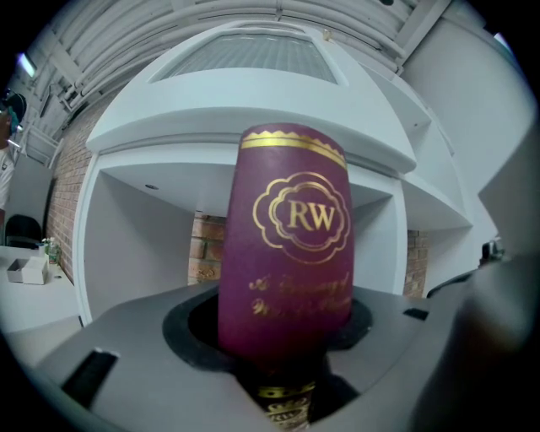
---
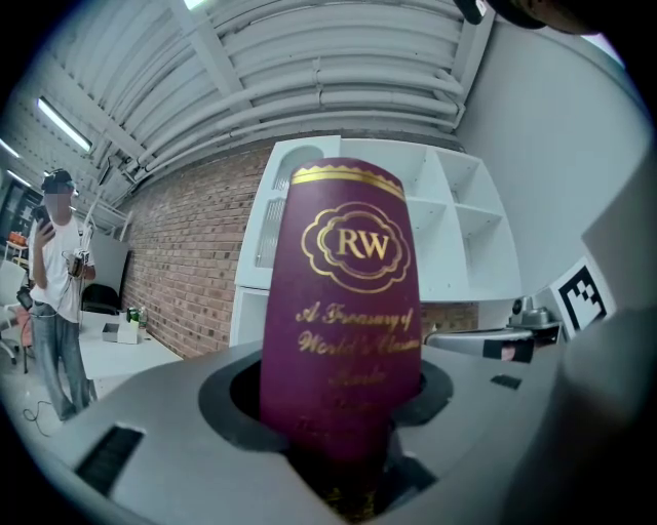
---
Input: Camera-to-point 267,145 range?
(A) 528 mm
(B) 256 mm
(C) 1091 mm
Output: (C)
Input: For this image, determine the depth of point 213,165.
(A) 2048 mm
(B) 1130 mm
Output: (B)
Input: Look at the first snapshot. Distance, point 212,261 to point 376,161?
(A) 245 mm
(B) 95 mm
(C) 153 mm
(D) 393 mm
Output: (D)
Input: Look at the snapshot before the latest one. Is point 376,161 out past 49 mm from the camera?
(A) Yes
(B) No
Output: (A)
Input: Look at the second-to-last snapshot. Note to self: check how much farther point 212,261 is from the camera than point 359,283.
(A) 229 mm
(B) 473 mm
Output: (A)
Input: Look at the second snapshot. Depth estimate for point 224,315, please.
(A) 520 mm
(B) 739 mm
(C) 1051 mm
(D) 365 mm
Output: (B)
